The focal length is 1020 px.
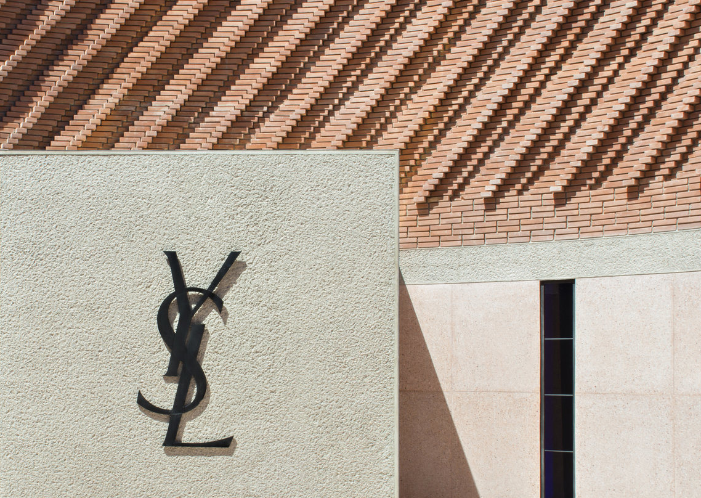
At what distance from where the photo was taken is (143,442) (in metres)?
9.43

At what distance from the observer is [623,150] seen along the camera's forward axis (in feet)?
39.1

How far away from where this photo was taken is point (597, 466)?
38.8 feet

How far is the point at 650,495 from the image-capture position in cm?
1149

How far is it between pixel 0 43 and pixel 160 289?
471 cm

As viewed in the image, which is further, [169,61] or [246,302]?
[169,61]

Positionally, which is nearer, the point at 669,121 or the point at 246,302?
the point at 246,302

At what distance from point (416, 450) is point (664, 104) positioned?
193 inches

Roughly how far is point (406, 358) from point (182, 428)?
4.08 metres

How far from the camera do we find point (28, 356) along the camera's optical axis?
935 centimetres

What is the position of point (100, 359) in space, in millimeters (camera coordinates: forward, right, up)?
(9441, -2377, -1048)

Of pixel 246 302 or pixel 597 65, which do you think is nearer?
pixel 246 302

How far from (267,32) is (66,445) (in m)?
6.23

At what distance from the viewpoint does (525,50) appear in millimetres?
12521

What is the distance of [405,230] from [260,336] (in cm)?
370

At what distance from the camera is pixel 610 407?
11784 millimetres

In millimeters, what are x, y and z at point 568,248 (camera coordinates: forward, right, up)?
(12110, 2445, -1)

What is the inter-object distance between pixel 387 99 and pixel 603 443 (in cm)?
480

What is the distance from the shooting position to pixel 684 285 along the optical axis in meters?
11.4

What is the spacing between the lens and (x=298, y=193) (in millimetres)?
9813

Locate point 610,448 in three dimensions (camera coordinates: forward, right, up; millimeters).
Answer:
(11766, 2826, -2212)
